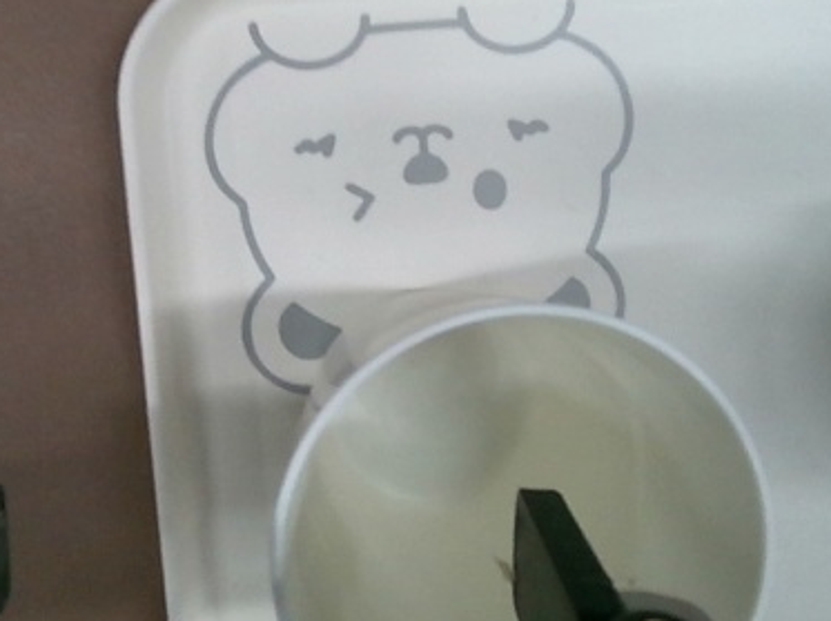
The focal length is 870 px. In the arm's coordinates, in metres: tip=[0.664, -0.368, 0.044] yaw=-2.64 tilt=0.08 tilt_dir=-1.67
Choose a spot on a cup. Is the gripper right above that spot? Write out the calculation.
Cup: at (482, 401)
Going straight down, the gripper lands at: (260, 536)
Gap right in the picture ≈ 0.053 m
Gap up in the picture ≈ 0.013 m
Picture right, in the arm's axes = (cos(yaw), sin(yaw)) = (cos(-2.64), sin(-2.64)) = (-0.877, -0.481)
Picture up, in the arm's axes = (-sin(yaw), cos(yaw)) = (0.481, -0.877)
Move = gap right × picture right + gap up × picture up = 0.053 × (-0.877, -0.481) + 0.013 × (0.481, -0.877) = (-0.040, -0.037) m
Target = tip + move = (0.664, -0.368) + (-0.040, -0.037) = (0.624, -0.405) m
Distance to move = √((-0.040)² + (-0.037)²) = 0.054 m
Lined up (within 0.02 m)? 0.054 ≥ 0.02, so no
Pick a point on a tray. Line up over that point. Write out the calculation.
Tray: at (736, 134)
Going straight down, the gripper lands at: (260, 536)
Gap right in the picture ≈ 0.117 m
Gap up in the picture ≈ 0.077 m
Picture right, in the arm's axes = (cos(yaw), sin(yaw)) = (cos(-2.64), sin(-2.64)) = (-0.877, -0.481)
Picture up, in the arm's axes = (-sin(yaw), cos(yaw)) = (0.481, -0.877)
Move = gap right × picture right + gap up × picture up = 0.117 × (-0.877, -0.481) + 0.077 × (0.481, -0.877) = (-0.066, -0.124) m
Target = tip + move = (0.664, -0.368) + (-0.066, -0.124) = (0.598, -0.492) m
Distance to move = √((-0.066)² + (-0.124)²) = 0.140 m
Lined up already (within 0.02 m)? 0.140 ≥ 0.02, so no
